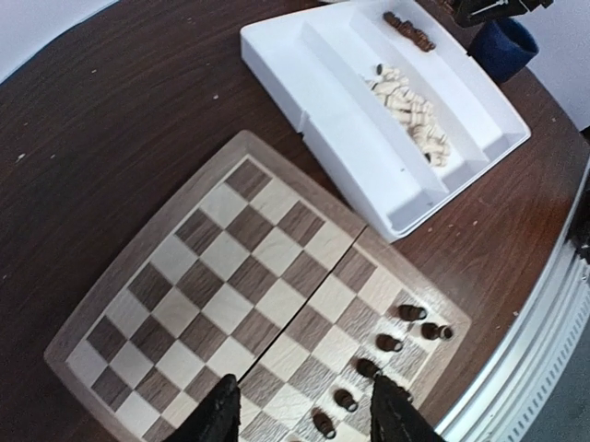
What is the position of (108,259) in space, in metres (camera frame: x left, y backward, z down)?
(0.182, -0.250, 0.028)

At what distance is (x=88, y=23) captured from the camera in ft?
1.037

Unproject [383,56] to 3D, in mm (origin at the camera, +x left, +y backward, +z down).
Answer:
(-103, -347, -222)

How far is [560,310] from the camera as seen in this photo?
305 millimetres

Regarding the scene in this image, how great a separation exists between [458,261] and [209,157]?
276mm

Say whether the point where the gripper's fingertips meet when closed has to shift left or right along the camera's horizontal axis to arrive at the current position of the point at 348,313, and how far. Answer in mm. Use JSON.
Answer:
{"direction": "right", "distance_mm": 36}

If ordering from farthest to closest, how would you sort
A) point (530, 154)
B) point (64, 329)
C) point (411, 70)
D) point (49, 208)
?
point (530, 154), point (411, 70), point (49, 208), point (64, 329)

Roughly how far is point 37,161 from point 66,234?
108 mm

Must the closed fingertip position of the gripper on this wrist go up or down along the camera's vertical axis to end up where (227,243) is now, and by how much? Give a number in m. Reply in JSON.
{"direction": "up", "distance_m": 0.042}

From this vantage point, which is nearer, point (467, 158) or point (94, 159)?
point (94, 159)

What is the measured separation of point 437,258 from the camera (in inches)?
11.68

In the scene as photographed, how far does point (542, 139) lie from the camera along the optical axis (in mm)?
377

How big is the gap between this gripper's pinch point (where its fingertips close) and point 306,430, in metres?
0.166

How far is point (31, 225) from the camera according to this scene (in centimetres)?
24.2

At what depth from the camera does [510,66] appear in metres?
0.340

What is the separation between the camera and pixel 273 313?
0.777 ft

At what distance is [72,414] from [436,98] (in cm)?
51.6

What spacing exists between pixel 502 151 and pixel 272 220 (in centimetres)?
30.6

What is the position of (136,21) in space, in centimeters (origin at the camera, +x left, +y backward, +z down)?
(23.3, -32.4, -29.2)

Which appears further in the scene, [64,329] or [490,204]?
[490,204]

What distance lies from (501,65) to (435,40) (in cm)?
10.7

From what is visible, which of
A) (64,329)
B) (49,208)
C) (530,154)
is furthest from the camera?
(530,154)

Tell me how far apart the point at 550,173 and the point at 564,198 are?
0.044m

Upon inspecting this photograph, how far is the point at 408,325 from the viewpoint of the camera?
0.250 meters

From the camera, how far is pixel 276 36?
0.315 meters

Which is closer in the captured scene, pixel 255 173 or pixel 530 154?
pixel 255 173

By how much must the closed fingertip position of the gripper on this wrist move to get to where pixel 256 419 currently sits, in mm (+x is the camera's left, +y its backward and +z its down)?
(38, -120, 98)
